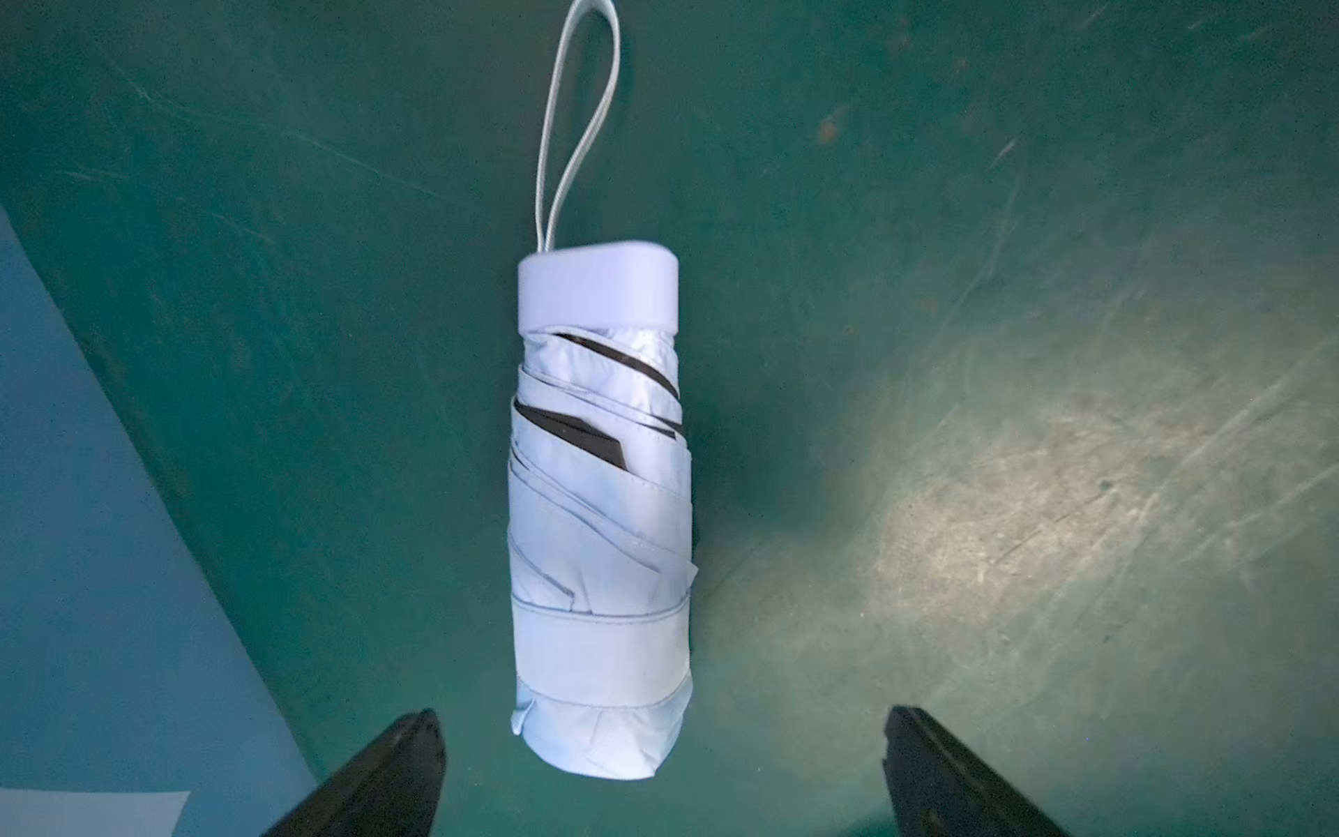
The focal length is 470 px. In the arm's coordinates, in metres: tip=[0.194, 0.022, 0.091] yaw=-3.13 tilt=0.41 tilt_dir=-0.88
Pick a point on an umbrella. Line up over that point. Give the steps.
Umbrella: at (597, 466)
Going straight down, the gripper lands at: (718, 566)
Gap right in the image ~ -0.029 m
Gap up in the image ~ 0.040 m
Image right, in the arm's axes = (cos(yaw), sin(yaw)) = (cos(-3.13), sin(-3.13)) = (-1.000, -0.012)
Image up, in the arm's axes = (-sin(yaw), cos(yaw)) = (0.012, -1.000)
Move = gap right * image right + gap up * image up = -0.029 * (-1.000, -0.012) + 0.040 * (0.012, -1.000) = (0.029, -0.040) m
Target = tip + move = (0.194, 0.022) + (0.029, -0.040) = (0.223, -0.018) m
Distance to move = sqrt(0.029**2 + (-0.040)**2) = 0.049 m
Lined up already (within 0.02 m)? 0.049 >= 0.02, so no
